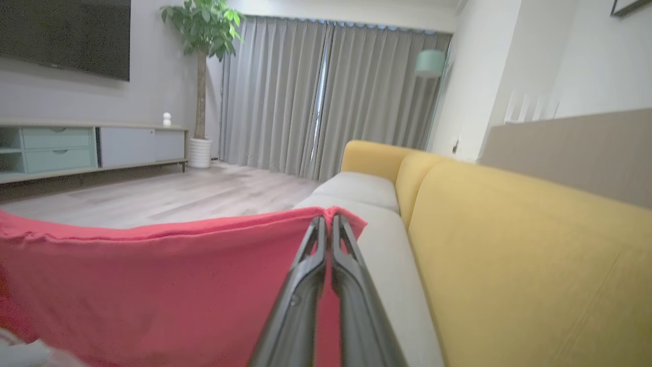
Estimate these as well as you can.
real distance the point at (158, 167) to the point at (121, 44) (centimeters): 128
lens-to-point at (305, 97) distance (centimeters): 343
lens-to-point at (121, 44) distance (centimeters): 209
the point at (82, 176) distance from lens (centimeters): 212
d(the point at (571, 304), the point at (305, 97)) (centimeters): 357
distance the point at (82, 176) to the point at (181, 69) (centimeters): 159
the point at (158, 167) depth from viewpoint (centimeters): 290
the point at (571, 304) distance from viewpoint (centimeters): 28
